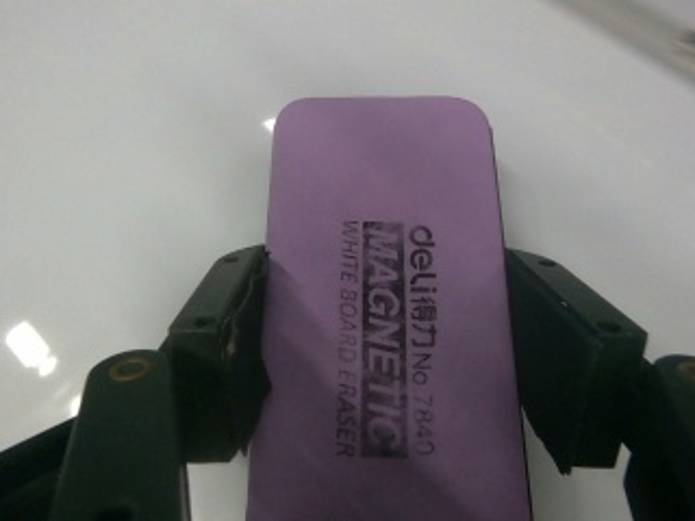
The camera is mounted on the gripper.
Prompt: How far back from the lens is the purple magnetic whiteboard eraser near (x=387, y=196)? Use m. Answer in JSON.
Response: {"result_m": 0.089}

Prompt: What is the Euclidean distance between the purple magnetic whiteboard eraser near (x=387, y=196) and the spot at (x=263, y=402)? Use m. Answer in JSON.
Response: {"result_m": 0.043}

Prompt: what is distance of the spot at (x=656, y=189) to the camera
Use m. Answer in JSON.
Response: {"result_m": 0.134}

Prompt: Please report the distance between the lens and the spot at (x=22, y=46). Use m. Answer in JSON.
Response: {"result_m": 0.155}

Prompt: I'd like the distance from the camera to the spot at (x=263, y=402). Use m. Answer in JSON.
Response: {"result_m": 0.079}

Prompt: Now find how far the spot at (x=22, y=46) is from the spot at (x=481, y=463). Use m. Answer in JSON.
Response: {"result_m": 0.185}

Prompt: Does the camera see the spot at (x=98, y=92) at a greater distance than the spot at (x=329, y=331)? Answer in JSON.
Response: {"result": true}

Prompt: How far is the spot at (x=481, y=463) from where the picture was taken? Use m. Answer in JSON.
Response: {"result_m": 0.075}

